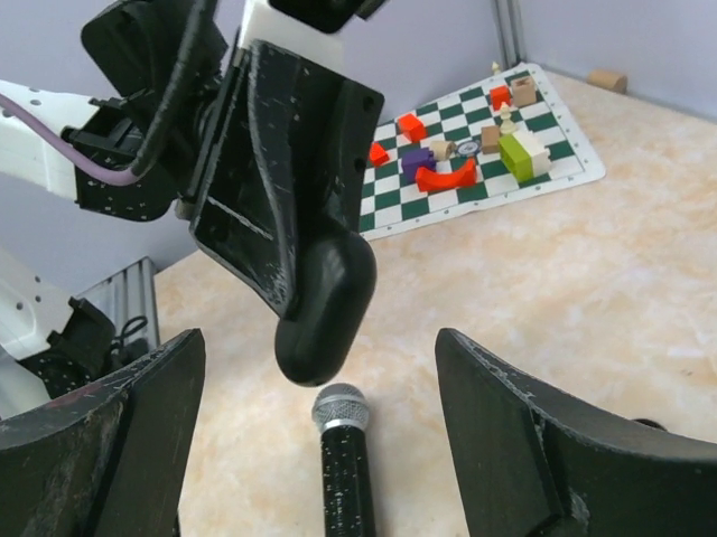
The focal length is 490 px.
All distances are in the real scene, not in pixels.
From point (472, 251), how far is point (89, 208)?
391mm

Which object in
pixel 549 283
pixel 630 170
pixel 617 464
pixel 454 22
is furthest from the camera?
pixel 454 22

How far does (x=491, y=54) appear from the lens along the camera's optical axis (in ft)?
2.846

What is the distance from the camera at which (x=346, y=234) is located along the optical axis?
0.189 metres

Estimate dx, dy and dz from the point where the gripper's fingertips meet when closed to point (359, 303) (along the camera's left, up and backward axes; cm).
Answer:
(-1.2, 0.8, -3.6)

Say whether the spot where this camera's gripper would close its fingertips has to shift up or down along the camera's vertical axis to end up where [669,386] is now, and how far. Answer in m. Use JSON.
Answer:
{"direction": "down", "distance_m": 0.070}

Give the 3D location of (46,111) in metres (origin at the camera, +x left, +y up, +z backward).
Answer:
(0.211, 0.106, -0.315)

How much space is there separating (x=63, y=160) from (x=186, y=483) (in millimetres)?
329

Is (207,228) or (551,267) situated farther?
(551,267)

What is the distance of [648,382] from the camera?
1.280ft

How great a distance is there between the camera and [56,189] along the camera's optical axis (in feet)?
1.056

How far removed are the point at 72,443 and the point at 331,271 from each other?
0.389 feet

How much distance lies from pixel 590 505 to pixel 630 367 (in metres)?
0.391

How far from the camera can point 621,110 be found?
25.25 inches

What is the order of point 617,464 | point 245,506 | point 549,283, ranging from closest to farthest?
1. point 617,464
2. point 245,506
3. point 549,283

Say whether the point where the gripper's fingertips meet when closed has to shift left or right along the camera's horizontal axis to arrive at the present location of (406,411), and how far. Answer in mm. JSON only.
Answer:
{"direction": "right", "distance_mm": 55}

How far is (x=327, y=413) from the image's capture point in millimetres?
414

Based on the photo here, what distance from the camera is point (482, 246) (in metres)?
0.556

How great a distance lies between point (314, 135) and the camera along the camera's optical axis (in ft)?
0.800

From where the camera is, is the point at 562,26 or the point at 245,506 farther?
the point at 562,26

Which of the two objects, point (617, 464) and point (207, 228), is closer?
point (617, 464)

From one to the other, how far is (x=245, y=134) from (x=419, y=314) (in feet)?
1.096

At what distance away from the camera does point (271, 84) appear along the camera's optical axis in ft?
0.698

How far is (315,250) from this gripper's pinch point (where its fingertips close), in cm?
5.0

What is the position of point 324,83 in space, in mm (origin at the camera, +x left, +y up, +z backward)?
(17, 91, -238)

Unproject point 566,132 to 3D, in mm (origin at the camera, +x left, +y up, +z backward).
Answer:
(-270, 177, -644)

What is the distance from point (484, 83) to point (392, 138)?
183 millimetres
